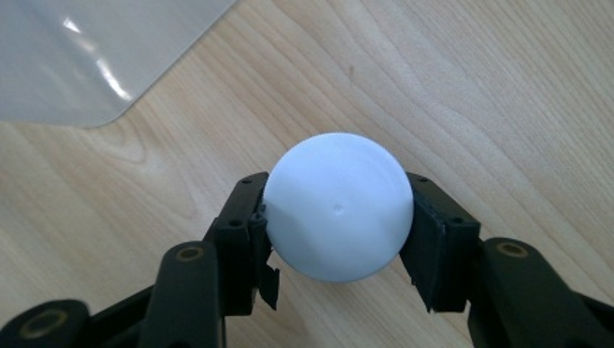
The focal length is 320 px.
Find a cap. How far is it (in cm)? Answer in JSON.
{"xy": [336, 203], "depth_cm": 8.0}
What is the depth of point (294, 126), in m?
0.149
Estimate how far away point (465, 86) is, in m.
0.146
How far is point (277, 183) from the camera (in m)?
0.083
